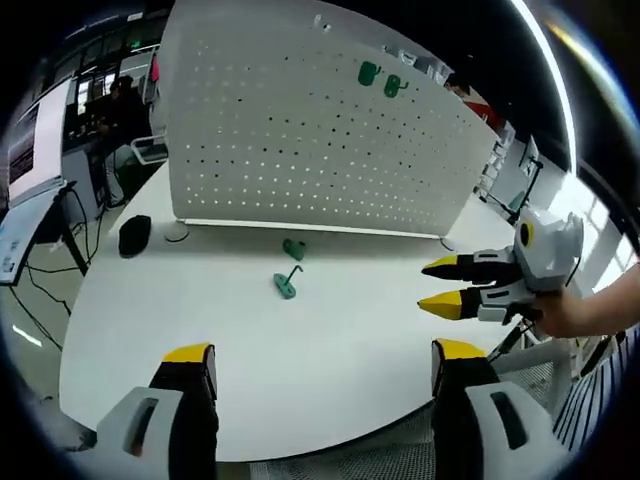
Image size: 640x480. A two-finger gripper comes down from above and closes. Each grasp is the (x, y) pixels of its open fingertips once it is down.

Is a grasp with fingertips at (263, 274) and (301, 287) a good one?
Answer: Yes

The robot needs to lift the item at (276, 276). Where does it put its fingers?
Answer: [[265, 277], [298, 285]]

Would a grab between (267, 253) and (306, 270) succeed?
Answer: No

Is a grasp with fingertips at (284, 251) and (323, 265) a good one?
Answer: No

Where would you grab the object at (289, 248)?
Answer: [[284, 262], [299, 242]]

